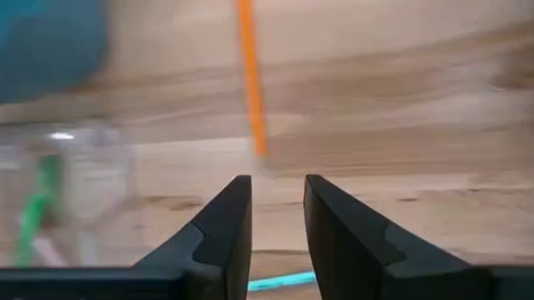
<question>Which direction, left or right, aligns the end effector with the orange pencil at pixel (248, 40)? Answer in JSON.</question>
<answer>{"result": "left"}</answer>
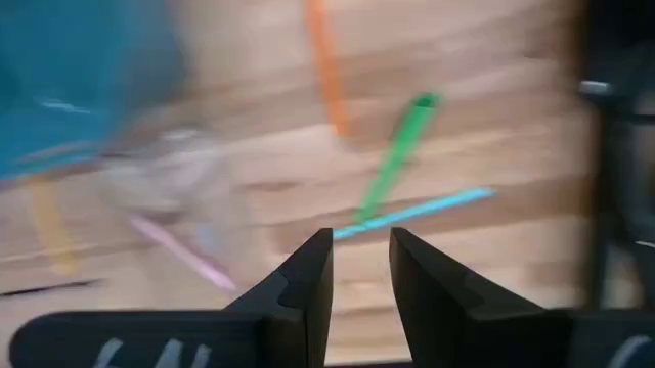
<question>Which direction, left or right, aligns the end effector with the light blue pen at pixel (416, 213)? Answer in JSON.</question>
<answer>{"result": "right"}</answer>
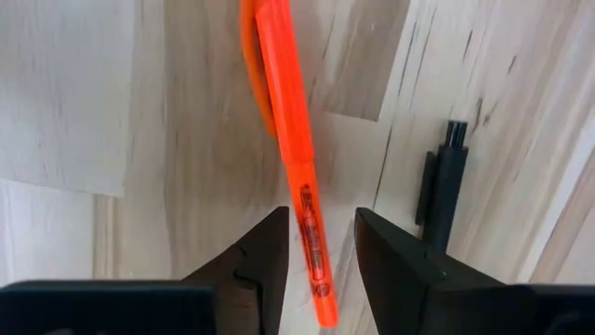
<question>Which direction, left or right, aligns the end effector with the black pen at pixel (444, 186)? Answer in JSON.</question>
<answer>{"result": "right"}</answer>
